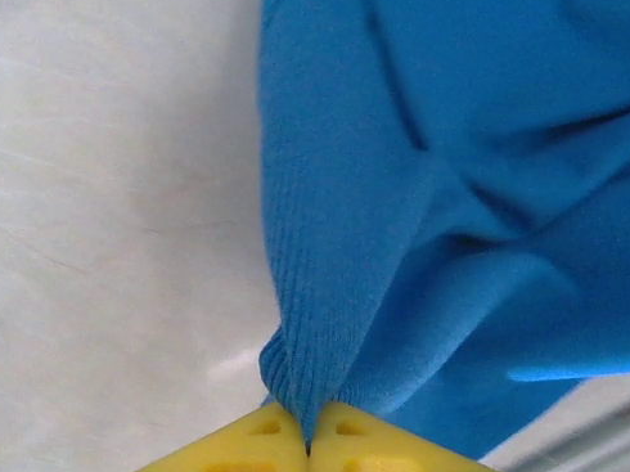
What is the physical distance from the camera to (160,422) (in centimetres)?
26.6

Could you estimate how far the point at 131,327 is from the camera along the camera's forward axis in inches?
9.89

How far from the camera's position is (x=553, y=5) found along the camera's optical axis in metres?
0.25

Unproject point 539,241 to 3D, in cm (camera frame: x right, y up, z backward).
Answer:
(10.9, -0.3, -24.6)

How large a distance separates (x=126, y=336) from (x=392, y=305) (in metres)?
0.13

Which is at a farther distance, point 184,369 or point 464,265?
point 184,369

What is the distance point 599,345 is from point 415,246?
8.7 cm

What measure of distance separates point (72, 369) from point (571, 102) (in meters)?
0.28

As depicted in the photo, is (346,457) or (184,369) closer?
(346,457)

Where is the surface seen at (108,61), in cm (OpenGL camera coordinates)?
(-9.2, 7.8, -22.3)

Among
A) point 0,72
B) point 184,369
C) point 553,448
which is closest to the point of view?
point 0,72

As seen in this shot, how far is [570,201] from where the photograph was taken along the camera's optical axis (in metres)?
0.24

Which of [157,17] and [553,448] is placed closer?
[157,17]

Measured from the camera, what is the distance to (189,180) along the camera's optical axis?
242 millimetres

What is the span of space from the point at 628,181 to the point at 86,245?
26.1 centimetres

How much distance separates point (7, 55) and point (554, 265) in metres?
0.26

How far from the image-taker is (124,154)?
233 millimetres

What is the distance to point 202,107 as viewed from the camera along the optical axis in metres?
0.24

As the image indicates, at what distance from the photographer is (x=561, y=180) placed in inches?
9.61

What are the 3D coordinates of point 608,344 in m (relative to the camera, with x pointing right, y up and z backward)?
(0.124, -0.046, -0.213)

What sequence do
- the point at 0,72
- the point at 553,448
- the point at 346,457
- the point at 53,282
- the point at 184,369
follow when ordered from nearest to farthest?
the point at 346,457
the point at 0,72
the point at 53,282
the point at 184,369
the point at 553,448

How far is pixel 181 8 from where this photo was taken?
0.739 feet

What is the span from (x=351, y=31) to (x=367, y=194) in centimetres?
7.5
